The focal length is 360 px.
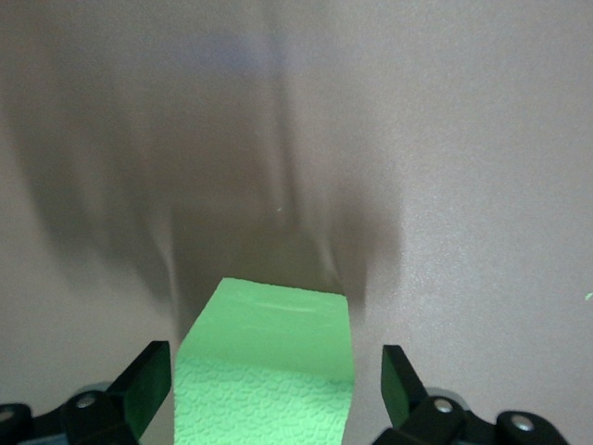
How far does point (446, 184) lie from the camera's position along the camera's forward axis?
15.3 centimetres

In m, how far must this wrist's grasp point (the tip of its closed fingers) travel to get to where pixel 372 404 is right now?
0.06

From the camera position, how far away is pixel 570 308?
165mm

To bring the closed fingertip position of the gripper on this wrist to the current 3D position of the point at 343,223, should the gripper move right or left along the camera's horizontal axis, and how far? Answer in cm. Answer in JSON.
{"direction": "right", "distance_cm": 3.0}

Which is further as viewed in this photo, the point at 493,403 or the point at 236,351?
the point at 493,403

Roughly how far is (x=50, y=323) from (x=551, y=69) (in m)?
0.25

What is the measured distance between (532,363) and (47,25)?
0.862ft

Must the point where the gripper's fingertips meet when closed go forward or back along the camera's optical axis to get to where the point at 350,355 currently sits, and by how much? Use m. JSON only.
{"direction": "back", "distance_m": 0.040}

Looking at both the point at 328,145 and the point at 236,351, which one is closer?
the point at 236,351

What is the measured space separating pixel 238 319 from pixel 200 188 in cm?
6.0

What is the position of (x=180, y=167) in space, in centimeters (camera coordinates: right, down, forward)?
(-5.2, -2.6, 15.6)

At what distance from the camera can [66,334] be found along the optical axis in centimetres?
18.2

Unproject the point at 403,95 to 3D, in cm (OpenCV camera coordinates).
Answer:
(4.2, -5.3, 14.4)

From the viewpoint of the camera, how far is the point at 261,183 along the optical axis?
15.6 cm

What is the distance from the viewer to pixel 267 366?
11.4 cm

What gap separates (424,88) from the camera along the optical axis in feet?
0.47

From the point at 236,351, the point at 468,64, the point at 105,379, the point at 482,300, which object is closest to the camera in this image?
the point at 236,351

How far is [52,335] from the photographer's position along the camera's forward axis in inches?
7.20

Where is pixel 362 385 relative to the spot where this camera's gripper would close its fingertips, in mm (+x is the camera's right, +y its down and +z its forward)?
(43, 19, 18)

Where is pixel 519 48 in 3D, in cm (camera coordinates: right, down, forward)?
(8.5, -6.8, 13.7)

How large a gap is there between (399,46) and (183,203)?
0.363 ft

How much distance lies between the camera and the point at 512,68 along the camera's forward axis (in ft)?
0.46

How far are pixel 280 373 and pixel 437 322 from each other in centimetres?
9.2

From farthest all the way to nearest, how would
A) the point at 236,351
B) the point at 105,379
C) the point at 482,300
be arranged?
the point at 105,379, the point at 482,300, the point at 236,351

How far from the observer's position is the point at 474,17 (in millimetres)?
135

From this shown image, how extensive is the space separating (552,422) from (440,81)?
179 mm
